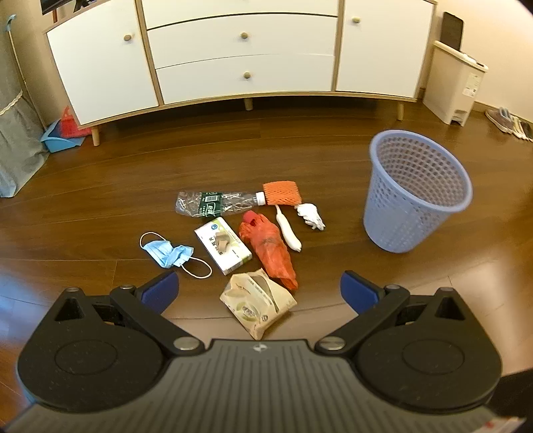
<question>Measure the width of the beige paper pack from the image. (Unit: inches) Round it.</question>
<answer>5</answer>
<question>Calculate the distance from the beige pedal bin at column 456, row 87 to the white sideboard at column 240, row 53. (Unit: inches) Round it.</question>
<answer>40</answer>
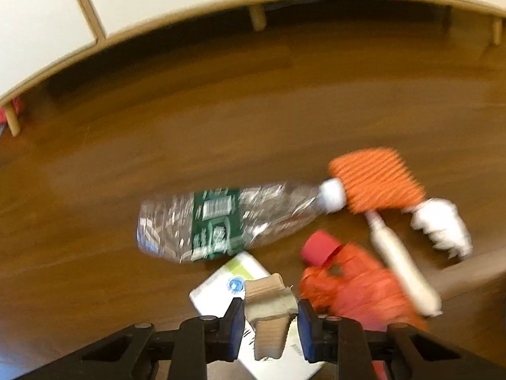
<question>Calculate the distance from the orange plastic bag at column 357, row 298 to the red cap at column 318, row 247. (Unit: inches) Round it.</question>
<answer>3</answer>
